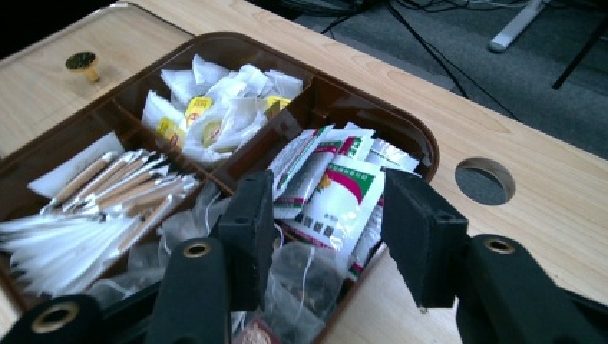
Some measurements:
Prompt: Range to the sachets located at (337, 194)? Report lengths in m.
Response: 0.219 meters

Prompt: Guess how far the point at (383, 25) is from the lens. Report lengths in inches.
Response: 57.6 inches

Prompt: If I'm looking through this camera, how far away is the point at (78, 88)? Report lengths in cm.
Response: 36.1 centimeters

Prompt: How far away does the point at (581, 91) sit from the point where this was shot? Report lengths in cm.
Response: 117.5 centimeters

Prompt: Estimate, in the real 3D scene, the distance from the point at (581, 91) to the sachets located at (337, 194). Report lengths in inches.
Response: 56.8 inches

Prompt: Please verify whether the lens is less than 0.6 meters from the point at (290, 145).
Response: yes

